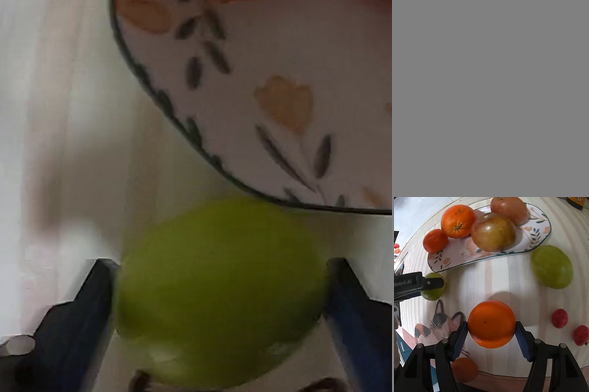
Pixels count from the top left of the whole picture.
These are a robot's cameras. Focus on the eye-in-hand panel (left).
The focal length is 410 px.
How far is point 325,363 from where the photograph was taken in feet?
0.51

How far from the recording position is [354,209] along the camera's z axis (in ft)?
0.39

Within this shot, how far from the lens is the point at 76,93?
5.24 inches

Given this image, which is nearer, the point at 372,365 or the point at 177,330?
the point at 372,365

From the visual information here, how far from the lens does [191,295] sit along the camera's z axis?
9.6 centimetres

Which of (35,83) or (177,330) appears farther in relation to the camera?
(35,83)

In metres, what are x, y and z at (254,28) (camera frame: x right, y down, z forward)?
(0.020, -0.056, 0.127)

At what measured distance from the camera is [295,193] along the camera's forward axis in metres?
0.12

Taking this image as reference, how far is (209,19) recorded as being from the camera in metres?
0.12

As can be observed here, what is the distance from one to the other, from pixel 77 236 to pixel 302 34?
0.347ft

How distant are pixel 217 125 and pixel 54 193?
0.206 feet

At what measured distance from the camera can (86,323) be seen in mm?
90

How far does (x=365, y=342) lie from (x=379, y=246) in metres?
0.08

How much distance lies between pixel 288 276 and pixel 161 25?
0.262 ft

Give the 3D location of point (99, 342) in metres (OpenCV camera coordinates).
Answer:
(-0.024, 0.037, 0.096)

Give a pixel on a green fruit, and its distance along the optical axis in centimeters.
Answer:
[219,292], 9.6 centimeters

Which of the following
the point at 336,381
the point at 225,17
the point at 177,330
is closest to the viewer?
the point at 177,330

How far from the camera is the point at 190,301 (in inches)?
3.78
